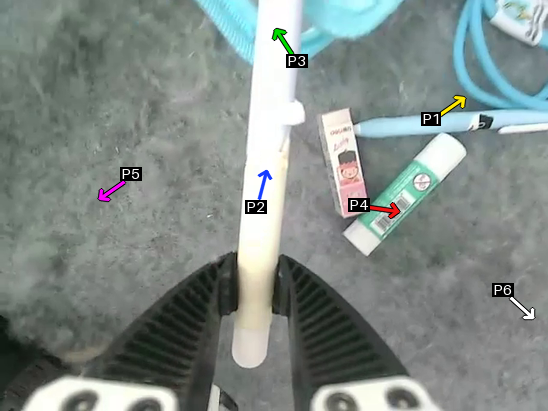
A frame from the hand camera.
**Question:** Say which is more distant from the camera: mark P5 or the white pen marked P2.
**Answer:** Mark P5.

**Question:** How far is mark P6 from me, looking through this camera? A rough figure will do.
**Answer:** 26 centimeters.

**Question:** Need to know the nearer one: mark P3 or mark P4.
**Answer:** Mark P3.

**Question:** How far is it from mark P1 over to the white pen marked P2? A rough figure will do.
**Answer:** 18 centimeters.

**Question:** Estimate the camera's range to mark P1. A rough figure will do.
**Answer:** 23 centimeters.

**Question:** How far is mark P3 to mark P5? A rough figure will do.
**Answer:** 16 centimeters.

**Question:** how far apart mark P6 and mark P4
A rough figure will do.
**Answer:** 13 centimeters.

